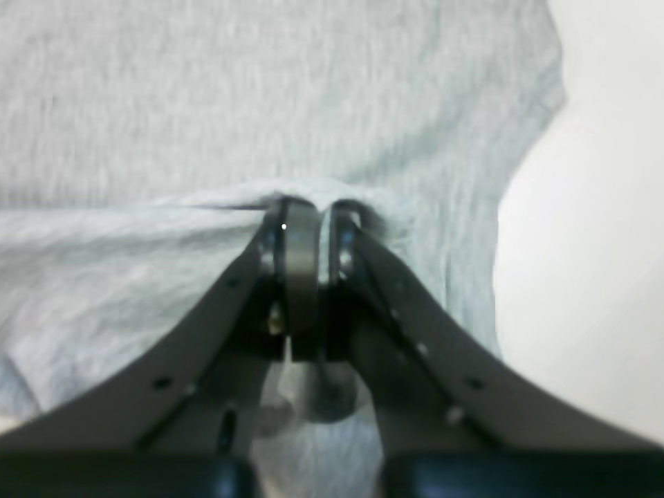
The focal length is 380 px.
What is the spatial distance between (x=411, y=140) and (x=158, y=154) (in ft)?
0.37

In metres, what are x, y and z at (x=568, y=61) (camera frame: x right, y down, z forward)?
(0.125, -0.099, 0.196)

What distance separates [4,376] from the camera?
152 millimetres

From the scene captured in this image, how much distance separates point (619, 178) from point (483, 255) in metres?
0.09

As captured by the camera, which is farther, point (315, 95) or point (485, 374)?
point (315, 95)

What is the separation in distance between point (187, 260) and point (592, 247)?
7.86 inches

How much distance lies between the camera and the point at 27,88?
0.525 ft

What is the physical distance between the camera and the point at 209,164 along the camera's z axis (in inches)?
6.57

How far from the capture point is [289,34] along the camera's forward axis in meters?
0.17

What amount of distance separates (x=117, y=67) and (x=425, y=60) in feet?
0.45

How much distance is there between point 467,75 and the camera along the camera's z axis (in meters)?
0.18

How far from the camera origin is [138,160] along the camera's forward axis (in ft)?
0.54

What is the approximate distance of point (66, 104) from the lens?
0.531ft

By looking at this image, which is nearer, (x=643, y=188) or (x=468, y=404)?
(x=468, y=404)

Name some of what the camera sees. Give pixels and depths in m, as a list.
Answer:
- cloth [104,139]: 0.163 m

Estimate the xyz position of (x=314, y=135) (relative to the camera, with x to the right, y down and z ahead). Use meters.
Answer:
(-0.008, -0.051, 0.171)

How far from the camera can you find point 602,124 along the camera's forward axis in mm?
197
